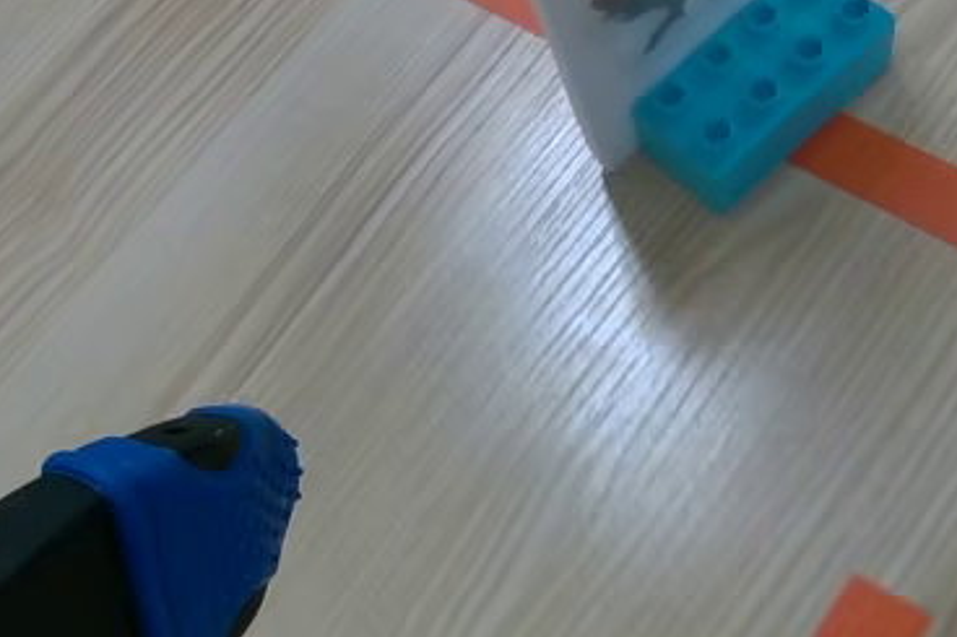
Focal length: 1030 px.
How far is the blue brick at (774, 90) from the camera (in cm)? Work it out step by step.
Actual size ~ 3.5 cm
Opposite edges: (721, 30), (812, 133)
Size in the image = sqrt((812 - 721)**2 + (133 - 30)**2) = 137 px
Distance from the camera = focal length * actual size / size in the image = 1030 * 3.5 / 137 = 26.3 cm
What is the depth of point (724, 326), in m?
0.257
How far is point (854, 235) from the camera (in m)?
0.257
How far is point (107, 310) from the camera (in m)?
0.304
